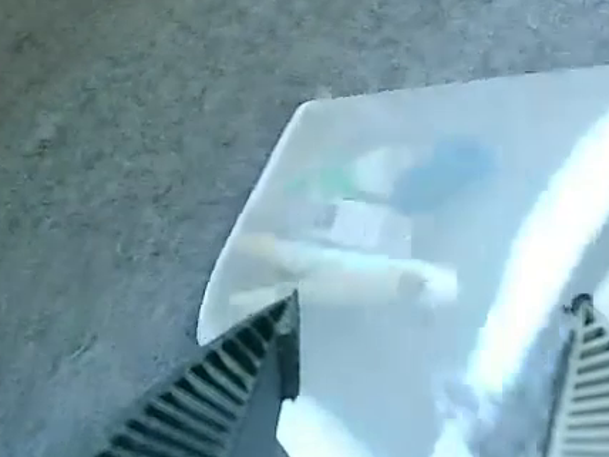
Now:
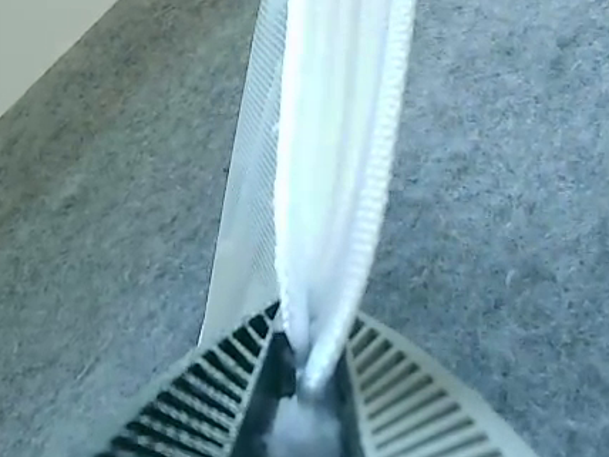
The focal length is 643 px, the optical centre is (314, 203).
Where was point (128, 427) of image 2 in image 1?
on the gripper
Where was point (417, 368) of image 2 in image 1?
on the gripper
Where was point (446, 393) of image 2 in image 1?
on the gripper
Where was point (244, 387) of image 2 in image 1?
on the gripper
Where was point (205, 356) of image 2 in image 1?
on the gripper
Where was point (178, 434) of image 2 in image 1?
on the gripper
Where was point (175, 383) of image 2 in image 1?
on the gripper
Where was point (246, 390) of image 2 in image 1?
on the gripper
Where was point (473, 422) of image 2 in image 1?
on the gripper
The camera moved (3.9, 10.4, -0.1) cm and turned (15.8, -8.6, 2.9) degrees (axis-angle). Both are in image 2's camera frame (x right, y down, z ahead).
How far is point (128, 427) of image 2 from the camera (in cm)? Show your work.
Match in image 1: it moves with the camera, so can't triangulate
Estimated depth ~ 9.3 cm
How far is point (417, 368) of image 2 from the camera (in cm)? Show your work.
Match in image 1: it moves with the camera, so can't triangulate
Estimated depth ~ 10.4 cm
